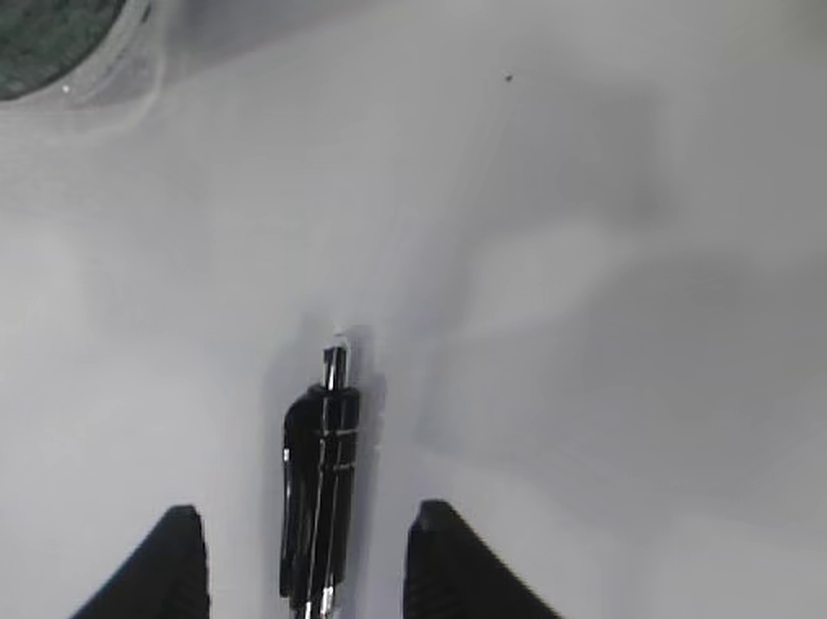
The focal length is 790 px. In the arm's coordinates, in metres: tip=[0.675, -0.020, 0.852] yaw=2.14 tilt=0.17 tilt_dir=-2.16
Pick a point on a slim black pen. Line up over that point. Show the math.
Slim black pen: pixel (320, 569)
Spot straight below the gripper: (313, 420)
Error right in the picture ≈ 0.001 m
Error up in the picture ≈ -0.033 m
Picture right, in the arm's axes = (cos(yaw), sin(yaw)) = (cos(2.14), sin(2.14)) = (-0.539, 0.842)
Picture up, in the arm's axes = (-sin(yaw), cos(yaw)) = (-0.842, -0.539)
Move = error right · picture right + error up · picture up = 0.001 · (-0.539, 0.842) + (-0.033) · (-0.842, -0.539) = (0.027, 0.019) m
Target = tip + move = (0.675, -0.020) + (0.027, 0.019) = (0.702, -0.001) m
Distance to move = √(0.027² + 0.019²) = 0.033 m
Lined up to begin with (within 0.02 m)? 0.033 ≥ 0.02, so no
